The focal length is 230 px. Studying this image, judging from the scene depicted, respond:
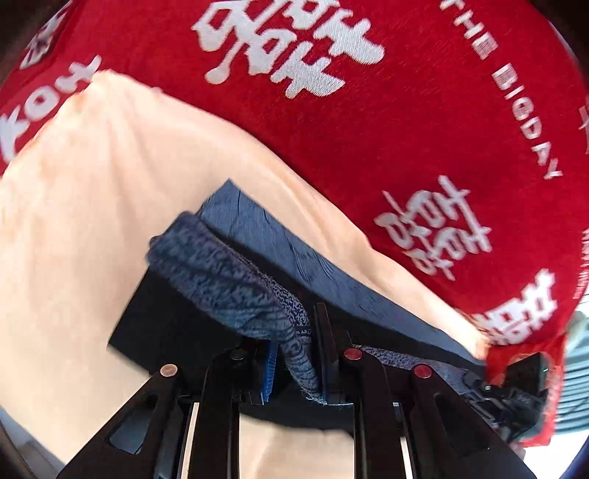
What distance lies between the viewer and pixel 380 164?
9.73 inches

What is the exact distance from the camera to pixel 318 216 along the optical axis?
0.295 m

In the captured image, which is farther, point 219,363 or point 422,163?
point 422,163

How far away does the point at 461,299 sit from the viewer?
1.195 feet

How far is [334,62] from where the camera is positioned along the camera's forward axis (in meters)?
0.165

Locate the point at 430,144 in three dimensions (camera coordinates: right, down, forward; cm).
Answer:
(15.8, -12.5, 21.1)

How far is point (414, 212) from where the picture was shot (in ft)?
0.925

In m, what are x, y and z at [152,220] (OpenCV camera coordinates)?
(-0.137, -0.030, 0.184)

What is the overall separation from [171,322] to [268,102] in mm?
245

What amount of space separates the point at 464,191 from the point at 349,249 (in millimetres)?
187

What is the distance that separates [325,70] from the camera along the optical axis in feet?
0.567

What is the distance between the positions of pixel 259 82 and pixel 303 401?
13.57 inches

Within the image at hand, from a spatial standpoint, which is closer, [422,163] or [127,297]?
[127,297]

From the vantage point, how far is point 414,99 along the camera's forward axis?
0.178 m

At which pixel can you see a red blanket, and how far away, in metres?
(368,111), 0.199 metres

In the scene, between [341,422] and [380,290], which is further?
[380,290]

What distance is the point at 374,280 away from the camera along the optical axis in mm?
321

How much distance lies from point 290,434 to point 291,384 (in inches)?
2.88
